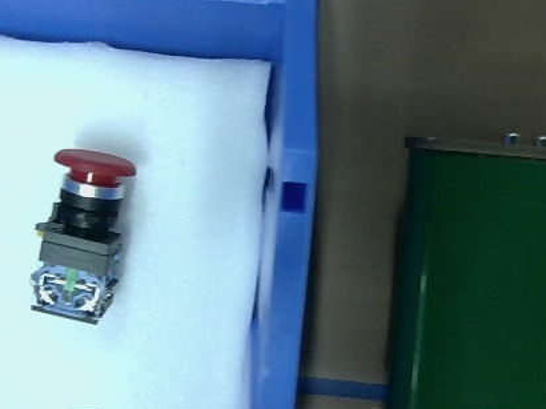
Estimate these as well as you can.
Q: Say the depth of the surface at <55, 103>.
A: About 31 cm from the camera.
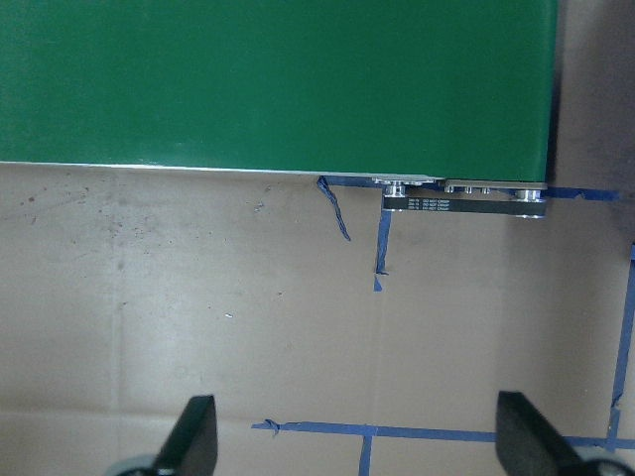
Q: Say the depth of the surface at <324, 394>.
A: About 44 cm from the camera.
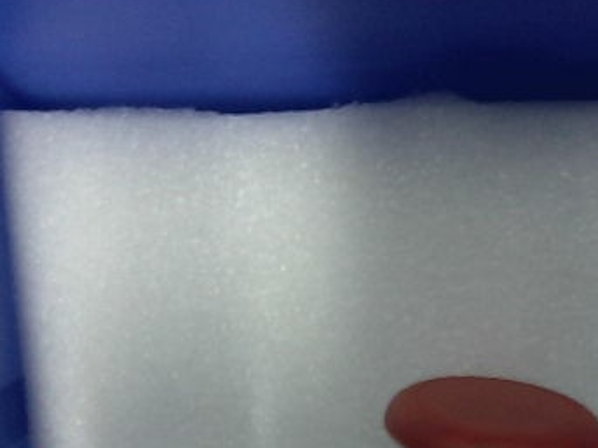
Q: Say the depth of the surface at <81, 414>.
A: About 19 cm from the camera.
